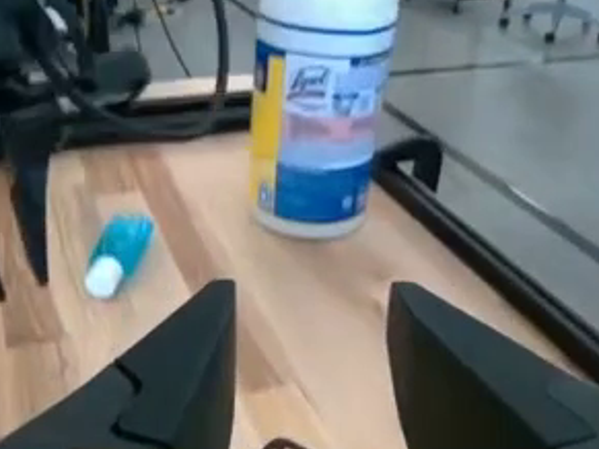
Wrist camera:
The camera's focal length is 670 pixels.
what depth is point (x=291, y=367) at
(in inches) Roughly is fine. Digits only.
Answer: 17
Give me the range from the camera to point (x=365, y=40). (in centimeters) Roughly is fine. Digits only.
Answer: 49
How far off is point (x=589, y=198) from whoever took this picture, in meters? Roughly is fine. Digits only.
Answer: 2.65
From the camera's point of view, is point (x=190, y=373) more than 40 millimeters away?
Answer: Yes
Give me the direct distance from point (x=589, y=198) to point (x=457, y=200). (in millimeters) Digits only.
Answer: 533
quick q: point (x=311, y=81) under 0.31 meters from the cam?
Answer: No
